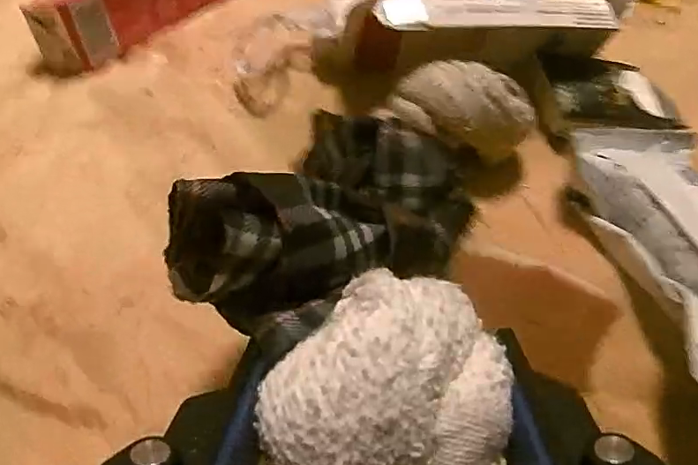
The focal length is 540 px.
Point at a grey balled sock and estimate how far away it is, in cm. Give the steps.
Position in the image: (467, 102)
Edges: (402, 77), (529, 136)
Span in the image = sqrt((529 - 402)**2 + (136 - 77)**2) = 140 px
True span ~ 5.4 cm
Depth = focal length * true span / span in the image = 540 * 5.4 / 140 = 20.8 cm
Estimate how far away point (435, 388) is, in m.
0.09
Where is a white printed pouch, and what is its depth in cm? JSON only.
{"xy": [686, 243], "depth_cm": 14.9}
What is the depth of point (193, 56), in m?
0.22
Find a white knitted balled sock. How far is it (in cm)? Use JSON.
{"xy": [387, 403], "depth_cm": 8.5}
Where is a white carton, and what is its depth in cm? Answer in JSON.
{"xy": [492, 14], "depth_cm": 20.6}
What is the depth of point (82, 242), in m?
0.16
